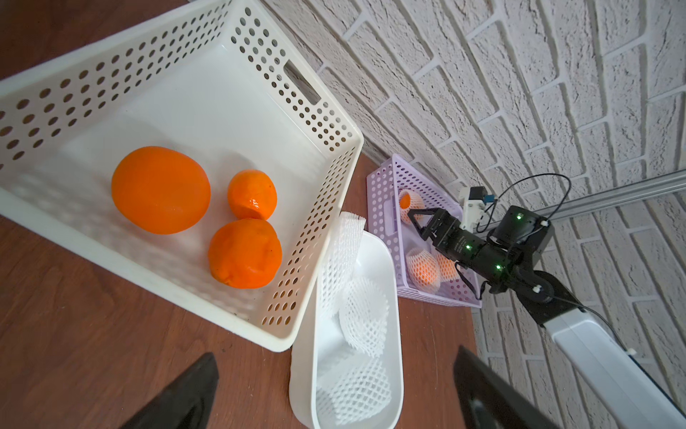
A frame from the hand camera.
Operator: Seen from the camera, to align the gripper with the orange near (160, 183), should I move the orange near (160, 183) right or left?
A) left
B) right
Robot: B
Operator: Would you disagree or agree with calling it a mistake to say the orange near (160, 183) is right of the gripper from the camera's view?
A) agree
B) disagree
Robot: A
Operator: From which side should air be blown at the white basket near (165, 84) to move it away from the photo's middle, right or left?
A) right
B) left
Robot: A
